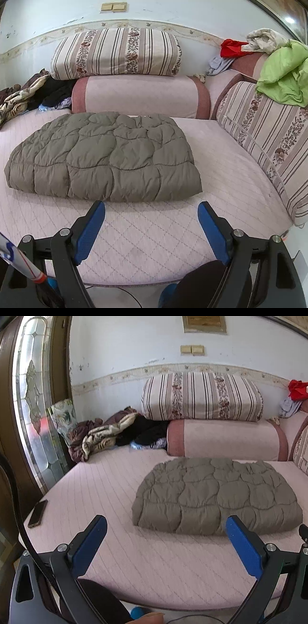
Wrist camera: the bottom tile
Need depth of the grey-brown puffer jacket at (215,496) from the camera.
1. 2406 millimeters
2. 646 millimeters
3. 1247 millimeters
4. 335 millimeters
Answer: 4
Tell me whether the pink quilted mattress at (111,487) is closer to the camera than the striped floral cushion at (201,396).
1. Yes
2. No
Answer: 1
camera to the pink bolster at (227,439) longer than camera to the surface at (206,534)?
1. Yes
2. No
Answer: 1
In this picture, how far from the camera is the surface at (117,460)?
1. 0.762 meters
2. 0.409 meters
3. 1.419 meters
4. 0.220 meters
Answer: 1
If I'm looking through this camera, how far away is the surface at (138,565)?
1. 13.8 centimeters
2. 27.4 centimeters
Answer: 2
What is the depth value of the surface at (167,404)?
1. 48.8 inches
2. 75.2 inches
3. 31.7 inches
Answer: 3
